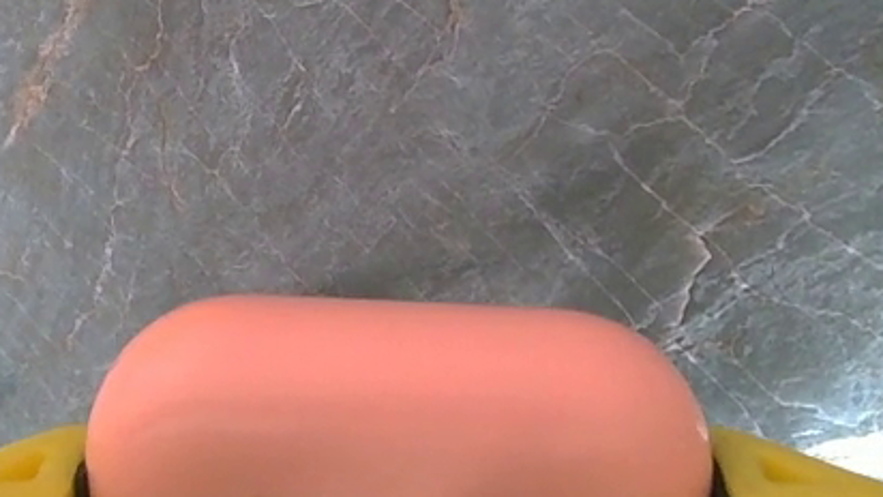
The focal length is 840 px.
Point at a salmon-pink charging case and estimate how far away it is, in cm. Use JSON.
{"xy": [322, 474], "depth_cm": 7.2}
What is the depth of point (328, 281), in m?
0.202
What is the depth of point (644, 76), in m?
0.146
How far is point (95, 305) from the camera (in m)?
0.259
